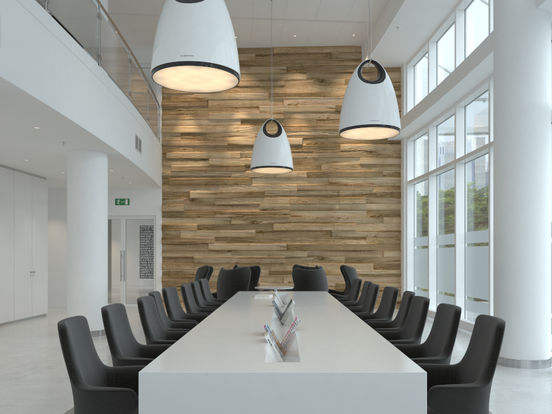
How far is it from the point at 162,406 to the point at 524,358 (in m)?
5.14

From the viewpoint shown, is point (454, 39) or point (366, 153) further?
point (366, 153)

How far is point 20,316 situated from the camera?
36.6 ft

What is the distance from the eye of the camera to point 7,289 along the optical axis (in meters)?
10.7

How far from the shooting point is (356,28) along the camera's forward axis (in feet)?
43.9

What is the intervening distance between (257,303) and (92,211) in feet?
12.5

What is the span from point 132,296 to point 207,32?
10369 mm

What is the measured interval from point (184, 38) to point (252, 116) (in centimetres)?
923

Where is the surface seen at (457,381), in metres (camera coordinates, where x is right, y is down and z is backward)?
(1.17, 1.12, -3.45)

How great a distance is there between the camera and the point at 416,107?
12.0 m

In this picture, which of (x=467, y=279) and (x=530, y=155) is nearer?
(x=530, y=155)

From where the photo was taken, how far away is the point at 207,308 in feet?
25.2

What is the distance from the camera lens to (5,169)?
35.6 feet

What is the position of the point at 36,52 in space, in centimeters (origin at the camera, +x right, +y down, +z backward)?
(-267, -171, -635)

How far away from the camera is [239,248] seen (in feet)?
46.4

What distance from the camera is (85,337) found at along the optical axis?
3358 mm

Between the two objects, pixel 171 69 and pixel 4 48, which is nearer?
pixel 171 69

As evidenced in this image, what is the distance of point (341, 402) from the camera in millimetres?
2782

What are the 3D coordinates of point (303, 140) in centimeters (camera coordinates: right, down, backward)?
(71, -170, -1434)

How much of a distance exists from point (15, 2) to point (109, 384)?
172 inches

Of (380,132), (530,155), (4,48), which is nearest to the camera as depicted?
(4,48)

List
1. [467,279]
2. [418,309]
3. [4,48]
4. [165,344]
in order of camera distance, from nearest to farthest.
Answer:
[165,344] → [418,309] → [4,48] → [467,279]

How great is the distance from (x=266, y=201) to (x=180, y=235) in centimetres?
240
